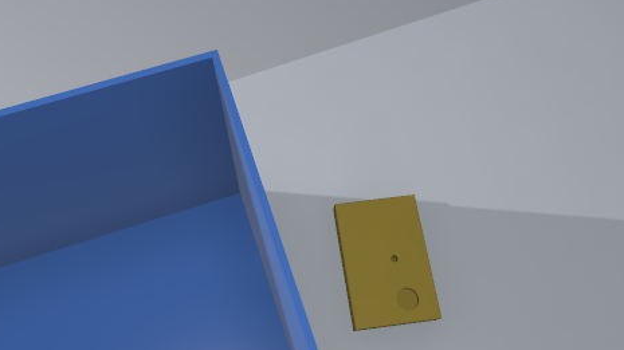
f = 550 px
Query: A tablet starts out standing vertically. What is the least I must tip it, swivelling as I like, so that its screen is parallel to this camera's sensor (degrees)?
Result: 70
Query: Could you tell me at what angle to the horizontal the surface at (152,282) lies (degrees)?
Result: 0
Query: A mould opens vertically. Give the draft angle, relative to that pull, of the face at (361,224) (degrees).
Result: 90
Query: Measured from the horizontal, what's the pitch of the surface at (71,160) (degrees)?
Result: 90
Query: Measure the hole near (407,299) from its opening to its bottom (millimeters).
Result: 4
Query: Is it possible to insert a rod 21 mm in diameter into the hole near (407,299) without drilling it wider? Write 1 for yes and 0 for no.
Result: 0
